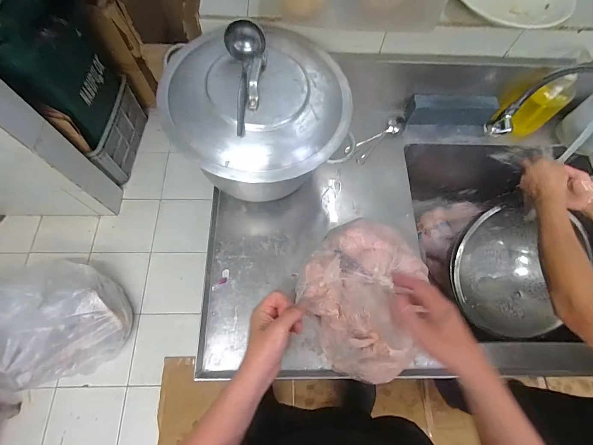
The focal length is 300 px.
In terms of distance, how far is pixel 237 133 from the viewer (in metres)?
0.504

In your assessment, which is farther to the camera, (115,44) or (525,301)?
(115,44)

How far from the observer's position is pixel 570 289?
524mm

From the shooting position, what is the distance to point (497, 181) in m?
0.930

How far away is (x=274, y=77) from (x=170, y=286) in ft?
4.501

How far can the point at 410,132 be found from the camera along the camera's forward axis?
0.828 m

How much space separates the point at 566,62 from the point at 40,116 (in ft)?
5.334

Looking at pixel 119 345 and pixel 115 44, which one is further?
pixel 115 44

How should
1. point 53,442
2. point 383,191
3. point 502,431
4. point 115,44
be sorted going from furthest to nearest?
point 115,44 > point 53,442 > point 383,191 > point 502,431

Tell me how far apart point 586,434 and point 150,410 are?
5.183 ft

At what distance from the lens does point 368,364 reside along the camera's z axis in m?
0.546

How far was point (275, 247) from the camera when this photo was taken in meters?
0.695

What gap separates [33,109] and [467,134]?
1458 mm

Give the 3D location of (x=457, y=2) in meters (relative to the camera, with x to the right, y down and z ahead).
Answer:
(0.335, -0.459, 0.626)

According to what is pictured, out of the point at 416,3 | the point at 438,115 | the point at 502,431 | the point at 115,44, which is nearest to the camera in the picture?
the point at 502,431

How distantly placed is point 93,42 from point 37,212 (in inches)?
34.81

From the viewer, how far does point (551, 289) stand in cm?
55.8

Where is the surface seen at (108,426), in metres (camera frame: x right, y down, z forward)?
(-0.814, 0.885, 1.299)

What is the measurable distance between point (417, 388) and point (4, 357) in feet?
5.681

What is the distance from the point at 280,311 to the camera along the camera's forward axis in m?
0.482

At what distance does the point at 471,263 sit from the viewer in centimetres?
92.0

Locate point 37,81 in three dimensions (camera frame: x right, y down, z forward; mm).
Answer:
(-929, -505, 1074)

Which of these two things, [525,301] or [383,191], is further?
[525,301]
